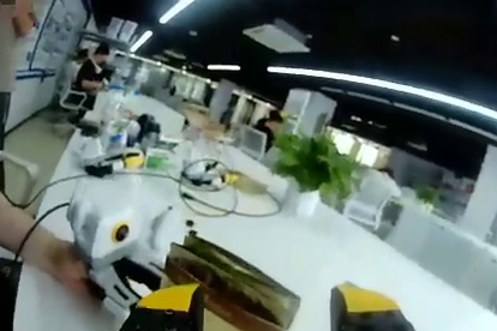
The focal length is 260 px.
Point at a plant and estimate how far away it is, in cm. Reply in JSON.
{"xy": [310, 161], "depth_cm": 89.4}
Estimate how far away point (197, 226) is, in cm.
60.4
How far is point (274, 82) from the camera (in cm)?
549.5
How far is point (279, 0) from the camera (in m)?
3.07
